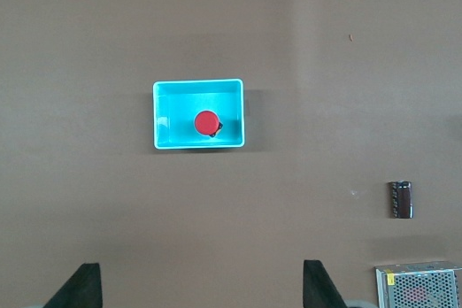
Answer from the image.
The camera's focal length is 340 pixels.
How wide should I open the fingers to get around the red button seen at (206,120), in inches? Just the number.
1.5
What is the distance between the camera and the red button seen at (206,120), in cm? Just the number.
53.5
